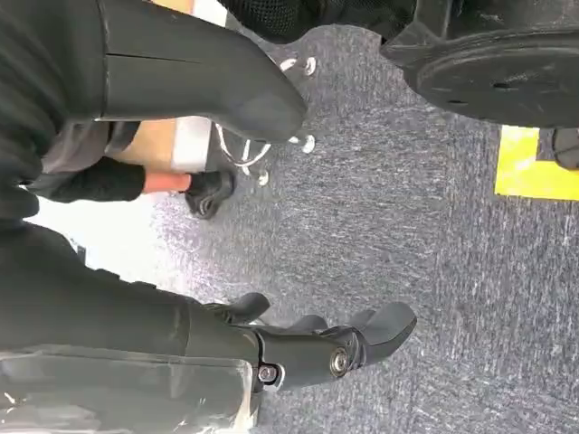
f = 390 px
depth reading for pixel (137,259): 210 cm
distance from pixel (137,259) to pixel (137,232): 14 cm
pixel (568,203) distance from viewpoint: 62 cm
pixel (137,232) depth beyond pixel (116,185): 76 cm
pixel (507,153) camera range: 70 cm
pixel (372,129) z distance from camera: 94 cm
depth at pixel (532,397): 65 cm
